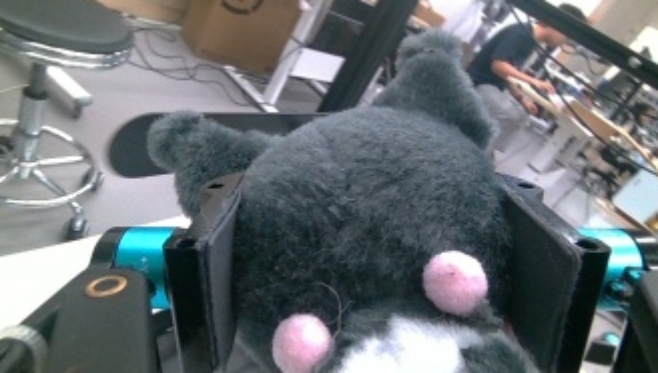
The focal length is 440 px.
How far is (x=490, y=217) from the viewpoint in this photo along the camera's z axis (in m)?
0.090

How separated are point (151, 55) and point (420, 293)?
92.11 inches

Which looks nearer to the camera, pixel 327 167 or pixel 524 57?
pixel 327 167

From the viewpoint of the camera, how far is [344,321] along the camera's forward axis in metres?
0.080

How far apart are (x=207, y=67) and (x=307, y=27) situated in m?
0.597

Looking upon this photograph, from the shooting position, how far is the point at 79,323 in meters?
0.059

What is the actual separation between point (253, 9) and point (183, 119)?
2.525 metres

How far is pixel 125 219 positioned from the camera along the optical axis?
122.5cm

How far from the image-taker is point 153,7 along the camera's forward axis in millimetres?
2464

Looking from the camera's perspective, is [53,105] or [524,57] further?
[524,57]

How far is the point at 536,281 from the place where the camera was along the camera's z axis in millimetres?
81

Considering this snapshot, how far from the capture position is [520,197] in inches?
3.60

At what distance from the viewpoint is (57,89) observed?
4.861ft

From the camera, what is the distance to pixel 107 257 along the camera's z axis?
0.082m

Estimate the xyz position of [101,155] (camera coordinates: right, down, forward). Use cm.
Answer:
(-72.4, -9.8, 138.1)

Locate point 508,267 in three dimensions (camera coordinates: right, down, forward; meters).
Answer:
(0.037, 0.017, 0.089)

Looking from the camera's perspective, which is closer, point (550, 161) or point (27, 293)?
point (27, 293)

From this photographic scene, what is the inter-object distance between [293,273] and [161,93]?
1.994 m

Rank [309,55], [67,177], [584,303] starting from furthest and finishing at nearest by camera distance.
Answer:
[309,55] > [67,177] > [584,303]

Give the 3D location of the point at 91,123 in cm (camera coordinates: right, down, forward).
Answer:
(-80.8, -21.4, 147.8)

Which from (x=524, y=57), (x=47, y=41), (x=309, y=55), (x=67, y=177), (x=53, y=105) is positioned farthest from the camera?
(x=524, y=57)

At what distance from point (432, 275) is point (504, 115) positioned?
10.806 ft

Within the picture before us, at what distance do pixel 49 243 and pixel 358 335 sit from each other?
1.193m
